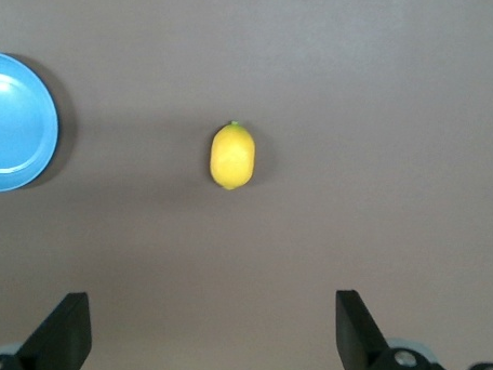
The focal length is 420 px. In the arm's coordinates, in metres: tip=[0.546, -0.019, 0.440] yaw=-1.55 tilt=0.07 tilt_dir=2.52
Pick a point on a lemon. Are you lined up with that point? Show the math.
Lemon: at (232, 153)
Spot straight below the gripper: (242, 140)
Error right in the picture ~ -0.011 m
Error up in the picture ~ -0.015 m
Picture right, in the arm's axes = (cos(yaw), sin(yaw)) = (cos(-1.55), sin(-1.55)) = (0.021, -1.000)
Picture up, in the arm's axes = (-sin(yaw), cos(yaw)) = (1.000, 0.021)
Move = error right * picture right + error up * picture up = -0.011 * (0.021, -1.000) + (-0.015) * (1.000, 0.021) = (-0.015, 0.011) m
New position = tip + move = (0.546, -0.019) + (-0.015, 0.011) = (0.531, -0.008) m
Distance to move = sqrt((-0.015)**2 + 0.011**2) = 0.019 m
Lined up (within 0.02 m)? 0.019 < 0.02, so yes
